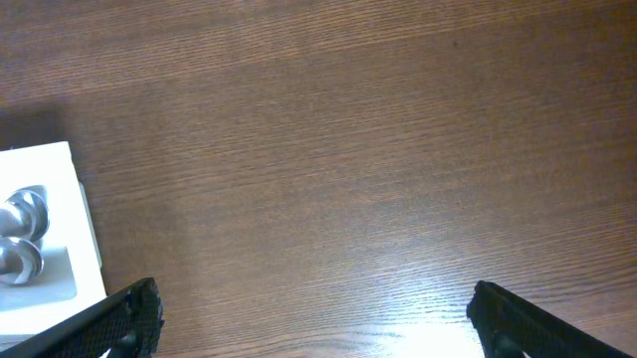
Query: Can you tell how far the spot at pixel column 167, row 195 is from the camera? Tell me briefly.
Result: It's about 29 cm away.
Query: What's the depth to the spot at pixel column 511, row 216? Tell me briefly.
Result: Depth: 30 cm.
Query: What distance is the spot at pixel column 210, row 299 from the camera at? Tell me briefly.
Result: Its depth is about 29 cm.
